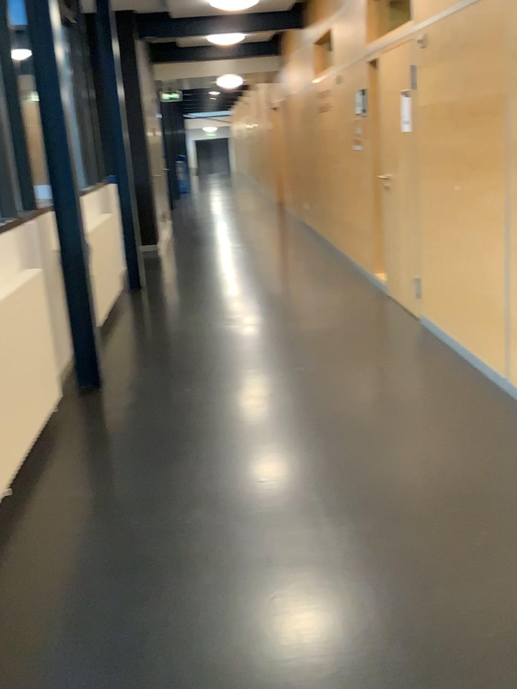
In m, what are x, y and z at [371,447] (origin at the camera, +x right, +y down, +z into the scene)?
(0.52, 0.48, 3.56)

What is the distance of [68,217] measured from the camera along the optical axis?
4610 mm

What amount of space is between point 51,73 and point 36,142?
0.41 m

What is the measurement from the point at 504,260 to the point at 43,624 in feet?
8.99

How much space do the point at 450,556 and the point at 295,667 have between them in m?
0.76

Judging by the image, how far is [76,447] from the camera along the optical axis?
3.82 metres

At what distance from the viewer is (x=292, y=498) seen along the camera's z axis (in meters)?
3.13

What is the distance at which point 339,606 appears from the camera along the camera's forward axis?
7.94 ft

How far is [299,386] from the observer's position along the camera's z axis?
4.42 m

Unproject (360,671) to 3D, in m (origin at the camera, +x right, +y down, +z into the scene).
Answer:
(0.28, 0.89, 2.13)

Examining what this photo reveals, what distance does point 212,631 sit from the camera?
2.34 metres

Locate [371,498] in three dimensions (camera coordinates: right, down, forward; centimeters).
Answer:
(45, 61, 308)

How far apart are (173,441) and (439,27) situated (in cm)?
290

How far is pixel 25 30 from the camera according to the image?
14.2 feet

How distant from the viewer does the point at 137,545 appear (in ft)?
9.34

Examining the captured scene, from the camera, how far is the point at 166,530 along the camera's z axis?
2.94m
